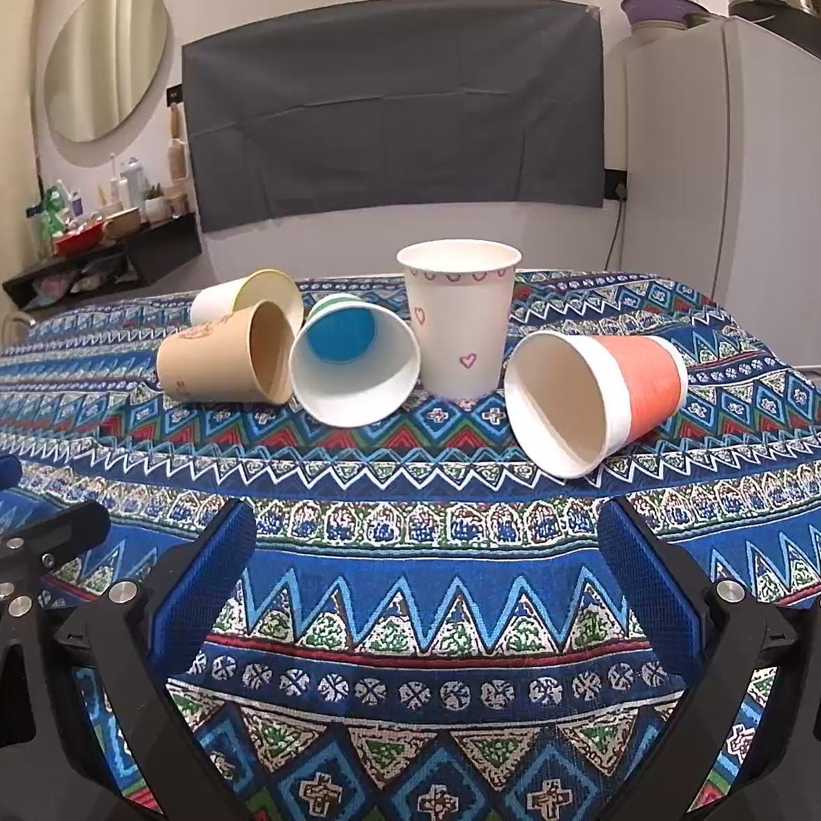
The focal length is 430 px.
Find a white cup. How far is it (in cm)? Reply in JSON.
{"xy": [458, 280], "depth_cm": 22.0}
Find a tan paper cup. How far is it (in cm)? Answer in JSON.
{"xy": [232, 358], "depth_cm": 23.8}
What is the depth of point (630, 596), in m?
0.084
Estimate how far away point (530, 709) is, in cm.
10.8
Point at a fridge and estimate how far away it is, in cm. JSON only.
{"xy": [746, 137], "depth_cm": 47.5}
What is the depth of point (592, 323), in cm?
36.0
